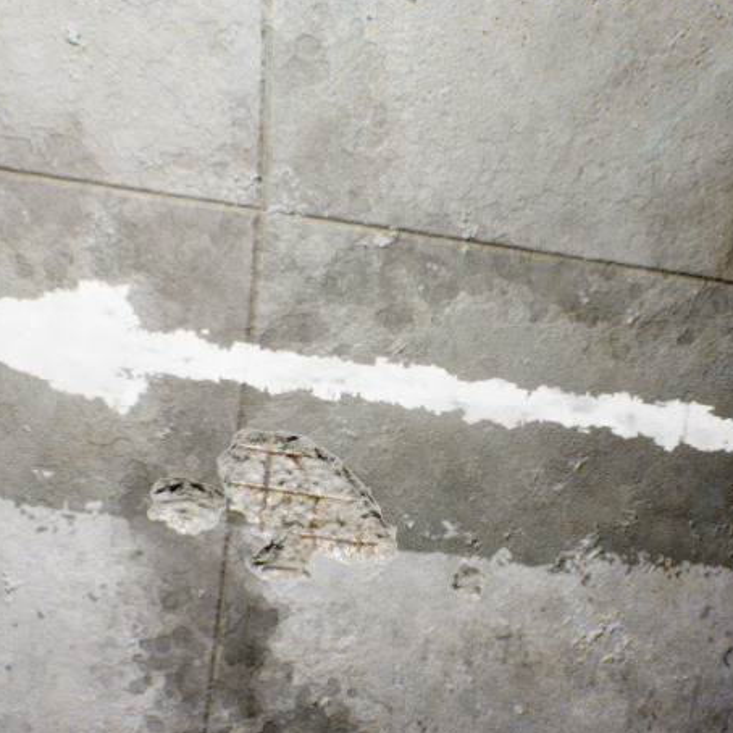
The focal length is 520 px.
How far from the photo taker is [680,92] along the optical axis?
136 cm

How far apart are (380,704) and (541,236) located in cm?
157

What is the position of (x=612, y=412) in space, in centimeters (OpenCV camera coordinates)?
(79, 15, 158)

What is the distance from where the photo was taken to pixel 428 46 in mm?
1385

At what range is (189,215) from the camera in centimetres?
157

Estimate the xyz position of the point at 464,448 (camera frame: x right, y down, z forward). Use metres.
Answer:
(0.31, 0.26, 1.60)

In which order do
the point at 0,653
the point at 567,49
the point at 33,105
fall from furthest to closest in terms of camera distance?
the point at 0,653
the point at 33,105
the point at 567,49

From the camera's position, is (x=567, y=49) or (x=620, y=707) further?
(x=620, y=707)

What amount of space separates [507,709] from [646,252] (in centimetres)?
153

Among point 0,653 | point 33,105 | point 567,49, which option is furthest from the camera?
point 0,653

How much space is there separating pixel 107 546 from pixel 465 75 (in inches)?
68.1

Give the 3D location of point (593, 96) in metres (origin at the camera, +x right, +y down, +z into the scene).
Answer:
(0.61, -0.71, 1.39)

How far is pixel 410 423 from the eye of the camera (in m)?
1.61

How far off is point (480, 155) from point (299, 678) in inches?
67.0

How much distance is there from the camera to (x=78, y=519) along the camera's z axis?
65.3 inches

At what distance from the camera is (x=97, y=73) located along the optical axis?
149cm

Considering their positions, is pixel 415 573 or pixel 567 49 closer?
pixel 567 49

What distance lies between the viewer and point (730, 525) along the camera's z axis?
1.60 m

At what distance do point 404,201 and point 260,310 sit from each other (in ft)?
1.74

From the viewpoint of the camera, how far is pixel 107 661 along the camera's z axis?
5.44 ft

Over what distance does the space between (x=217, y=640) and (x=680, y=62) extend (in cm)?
213

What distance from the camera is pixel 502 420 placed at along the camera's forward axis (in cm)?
159
